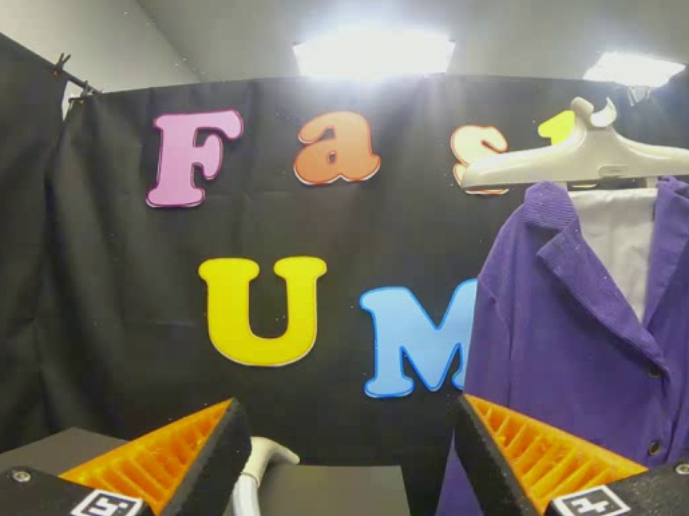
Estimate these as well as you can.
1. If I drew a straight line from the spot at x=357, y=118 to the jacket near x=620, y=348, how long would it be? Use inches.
about 37.2 in
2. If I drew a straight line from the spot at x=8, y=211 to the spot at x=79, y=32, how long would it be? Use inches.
about 39.9 in
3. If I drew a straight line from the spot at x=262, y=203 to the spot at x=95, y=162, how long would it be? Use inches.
about 19.1 in
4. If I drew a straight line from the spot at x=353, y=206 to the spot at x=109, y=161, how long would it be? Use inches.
about 26.4 in
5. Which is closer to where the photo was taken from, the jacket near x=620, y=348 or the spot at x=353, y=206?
the jacket near x=620, y=348
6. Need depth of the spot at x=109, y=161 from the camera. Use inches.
about 40.3 in
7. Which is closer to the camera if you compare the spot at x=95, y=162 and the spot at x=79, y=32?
the spot at x=95, y=162
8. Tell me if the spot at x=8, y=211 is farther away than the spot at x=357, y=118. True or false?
false
